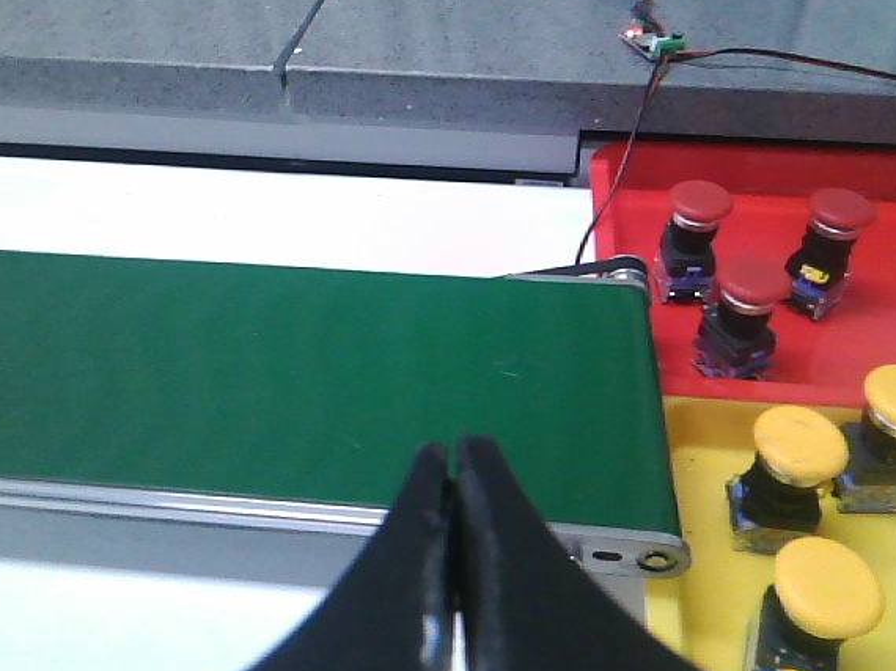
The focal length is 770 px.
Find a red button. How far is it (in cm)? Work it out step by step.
Pixel: (841, 209)
Opposite edges: (811, 209), (874, 209)
Size in pixels = 874 - 811 = 63 px
Real size ≈ 3.5 cm
Depth = focal length * real size / size in pixels = 770 * 3.5 / 63 = 42.8 cm
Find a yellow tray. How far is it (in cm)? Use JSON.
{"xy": [701, 610], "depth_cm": 35.5}
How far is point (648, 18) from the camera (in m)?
0.590
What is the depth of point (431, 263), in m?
0.544
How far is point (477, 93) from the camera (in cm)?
55.6
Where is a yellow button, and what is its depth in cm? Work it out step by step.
Pixel: (827, 590)
Opposite edges: (793, 622), (859, 556)
Size in pixels = sqrt((859 - 793)^2 + (622 - 556)^2) = 93 px
Real size ≈ 3.6 cm
Depth = focal length * real size / size in pixels = 770 * 3.6 / 93 = 29.8 cm
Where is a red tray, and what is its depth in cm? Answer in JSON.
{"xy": [895, 316], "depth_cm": 49.2}
